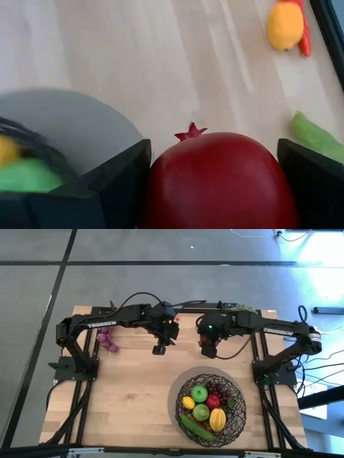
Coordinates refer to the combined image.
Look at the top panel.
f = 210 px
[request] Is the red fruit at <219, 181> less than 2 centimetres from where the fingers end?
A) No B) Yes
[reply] A)
